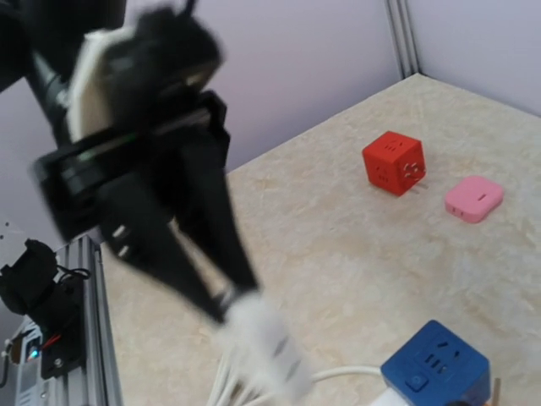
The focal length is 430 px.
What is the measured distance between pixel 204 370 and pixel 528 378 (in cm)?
32.9

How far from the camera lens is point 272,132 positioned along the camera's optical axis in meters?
0.835

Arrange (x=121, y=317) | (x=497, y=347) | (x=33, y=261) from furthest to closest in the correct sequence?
(x=121, y=317)
(x=33, y=261)
(x=497, y=347)

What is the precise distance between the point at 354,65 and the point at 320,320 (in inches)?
22.07

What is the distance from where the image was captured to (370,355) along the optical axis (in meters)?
0.407

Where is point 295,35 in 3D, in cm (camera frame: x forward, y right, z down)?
(75.9, 5.3, -30.8)

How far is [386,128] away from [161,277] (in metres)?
0.605

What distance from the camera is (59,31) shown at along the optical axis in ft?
0.674

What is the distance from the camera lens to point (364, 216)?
569mm

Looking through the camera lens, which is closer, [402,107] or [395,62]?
[402,107]

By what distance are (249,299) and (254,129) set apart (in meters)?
0.658

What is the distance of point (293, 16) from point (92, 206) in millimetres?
659

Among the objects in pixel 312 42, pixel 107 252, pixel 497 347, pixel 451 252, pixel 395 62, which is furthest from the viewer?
pixel 395 62

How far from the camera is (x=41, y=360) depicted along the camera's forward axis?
1.769 ft

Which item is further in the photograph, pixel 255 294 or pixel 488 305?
pixel 488 305

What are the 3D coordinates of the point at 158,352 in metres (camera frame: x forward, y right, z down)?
(0.503, -0.132, 0.182)

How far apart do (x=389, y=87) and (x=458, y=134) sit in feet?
0.778

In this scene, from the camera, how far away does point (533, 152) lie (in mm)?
541

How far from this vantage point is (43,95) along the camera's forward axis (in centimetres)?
23.1

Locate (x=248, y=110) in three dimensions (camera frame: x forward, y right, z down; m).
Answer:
(0.795, -0.034, -0.174)

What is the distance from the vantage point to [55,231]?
0.762 m

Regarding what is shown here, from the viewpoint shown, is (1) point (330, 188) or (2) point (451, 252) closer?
(2) point (451, 252)

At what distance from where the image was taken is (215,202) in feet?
0.654
